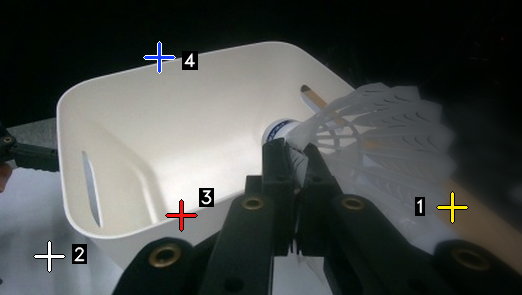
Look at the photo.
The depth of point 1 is 37.8cm.
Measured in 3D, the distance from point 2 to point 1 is 51.1cm.
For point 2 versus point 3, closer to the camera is point 3.
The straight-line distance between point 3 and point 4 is 121.3cm.
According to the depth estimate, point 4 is 121.5cm from the camera.
